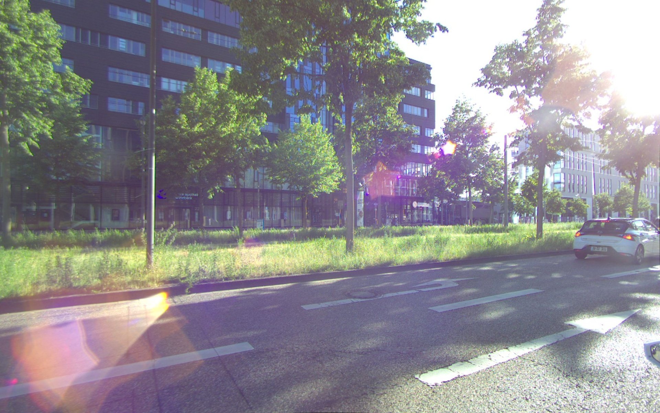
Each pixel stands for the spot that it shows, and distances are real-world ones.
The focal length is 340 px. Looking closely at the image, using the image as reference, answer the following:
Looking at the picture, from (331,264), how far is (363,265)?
34.2 inches

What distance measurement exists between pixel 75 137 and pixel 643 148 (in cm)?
3694

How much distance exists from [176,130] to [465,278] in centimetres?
2300

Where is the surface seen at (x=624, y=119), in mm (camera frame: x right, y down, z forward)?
(16746, -4905, 19440)

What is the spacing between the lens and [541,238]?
544 inches

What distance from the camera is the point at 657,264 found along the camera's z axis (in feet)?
33.9

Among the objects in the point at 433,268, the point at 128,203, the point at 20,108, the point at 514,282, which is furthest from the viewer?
the point at 128,203

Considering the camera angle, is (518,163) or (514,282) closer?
(514,282)

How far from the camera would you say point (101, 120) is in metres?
36.7

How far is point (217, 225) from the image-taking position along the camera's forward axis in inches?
1702

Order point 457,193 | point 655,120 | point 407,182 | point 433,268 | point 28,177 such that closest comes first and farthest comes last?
point 433,268
point 655,120
point 28,177
point 457,193
point 407,182

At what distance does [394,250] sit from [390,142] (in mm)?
14539

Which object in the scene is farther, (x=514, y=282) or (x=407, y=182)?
(x=407, y=182)

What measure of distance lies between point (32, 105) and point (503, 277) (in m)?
18.0

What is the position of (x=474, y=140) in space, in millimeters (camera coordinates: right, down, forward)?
(11363, -5305, 27171)

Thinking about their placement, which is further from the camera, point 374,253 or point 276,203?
point 276,203

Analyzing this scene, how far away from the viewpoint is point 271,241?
17104 mm

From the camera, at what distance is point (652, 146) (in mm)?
18254

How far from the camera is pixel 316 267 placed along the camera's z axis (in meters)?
8.07

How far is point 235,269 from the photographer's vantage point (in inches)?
299

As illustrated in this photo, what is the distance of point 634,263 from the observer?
10558 mm

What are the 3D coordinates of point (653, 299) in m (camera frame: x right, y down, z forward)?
(5.92, 1.60, 6.24)

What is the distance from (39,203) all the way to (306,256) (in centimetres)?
3834
